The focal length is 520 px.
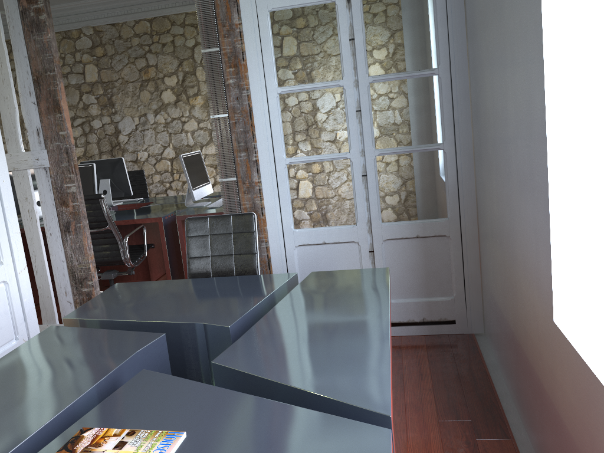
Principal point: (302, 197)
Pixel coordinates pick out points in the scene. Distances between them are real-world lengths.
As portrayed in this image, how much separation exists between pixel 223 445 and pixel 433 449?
1.26m

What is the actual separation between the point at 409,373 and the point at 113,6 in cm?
542

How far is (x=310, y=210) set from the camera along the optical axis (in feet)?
10.7

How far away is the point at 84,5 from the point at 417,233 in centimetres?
501

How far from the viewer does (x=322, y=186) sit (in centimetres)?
322

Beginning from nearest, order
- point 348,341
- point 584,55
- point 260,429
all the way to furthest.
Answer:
point 260,429
point 584,55
point 348,341

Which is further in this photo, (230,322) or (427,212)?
(427,212)

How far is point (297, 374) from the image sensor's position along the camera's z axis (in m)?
1.58

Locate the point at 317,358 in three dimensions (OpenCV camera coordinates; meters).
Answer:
(0.05, 0.52, 1.67)

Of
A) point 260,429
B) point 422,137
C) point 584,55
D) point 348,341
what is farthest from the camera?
point 422,137

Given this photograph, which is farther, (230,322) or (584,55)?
(230,322)

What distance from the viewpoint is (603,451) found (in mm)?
1346

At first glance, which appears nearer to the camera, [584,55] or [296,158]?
[584,55]

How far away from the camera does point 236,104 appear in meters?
3.20

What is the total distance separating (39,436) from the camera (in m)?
1.44

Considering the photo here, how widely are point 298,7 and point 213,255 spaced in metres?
1.53

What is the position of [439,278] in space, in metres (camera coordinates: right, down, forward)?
(0.85, 0.50, 3.21)

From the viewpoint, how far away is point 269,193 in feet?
10.7

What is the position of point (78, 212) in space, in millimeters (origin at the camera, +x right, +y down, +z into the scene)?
(-1537, 102, 3596)

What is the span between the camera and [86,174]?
4.78 metres

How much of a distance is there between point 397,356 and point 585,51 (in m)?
2.03

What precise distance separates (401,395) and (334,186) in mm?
1253

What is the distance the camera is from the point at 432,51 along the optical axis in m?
2.99
